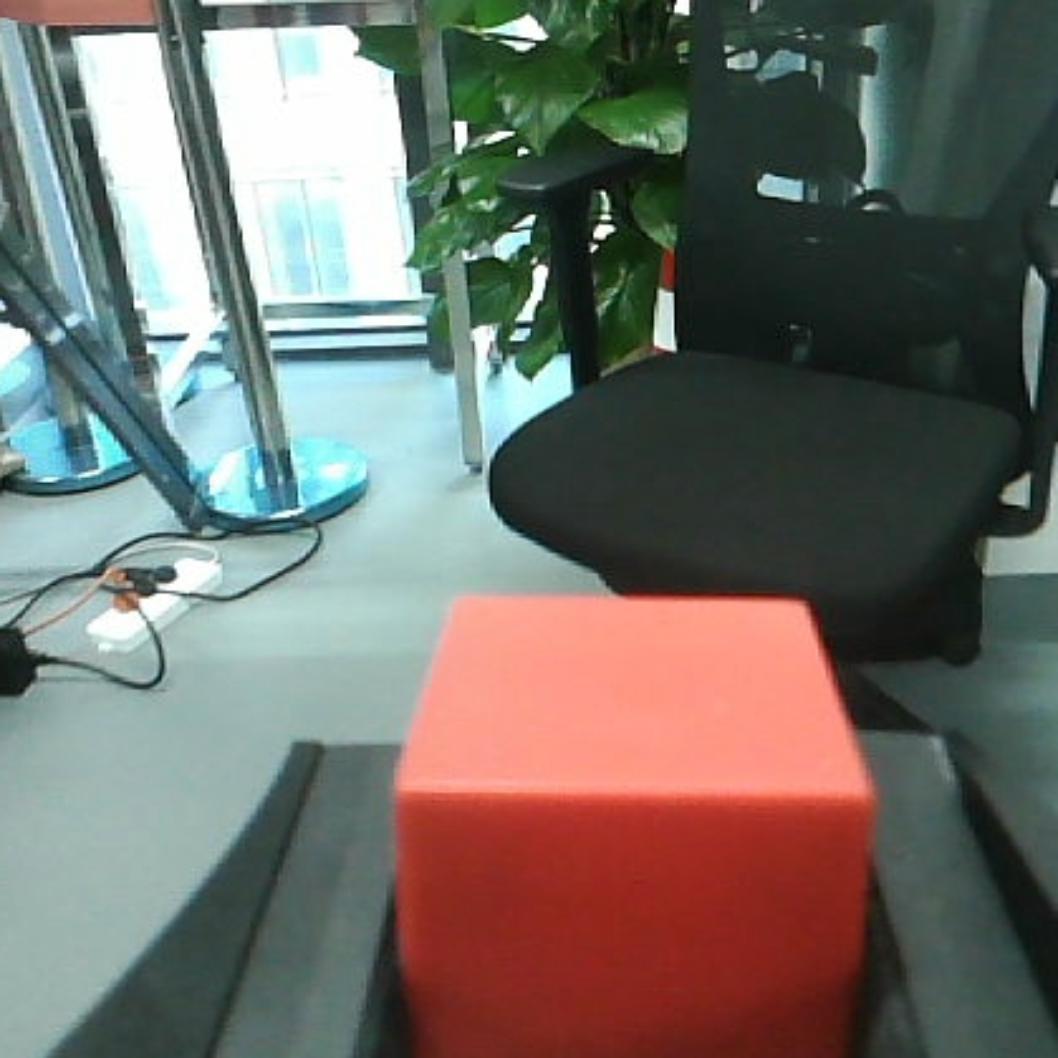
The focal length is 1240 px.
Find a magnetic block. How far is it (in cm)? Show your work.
Location: (632, 794)
Endpoints: (400, 863), (867, 863)
Size in pixels = 867 − 400 = 467 px
True size ≈ 3.0 cm
Depth = focal length × true size / size in pixels = 1240 × 3.0 / 467 = 8.0 cm
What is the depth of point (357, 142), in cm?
257.3
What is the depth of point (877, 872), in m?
0.085
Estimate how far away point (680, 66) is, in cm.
171.6
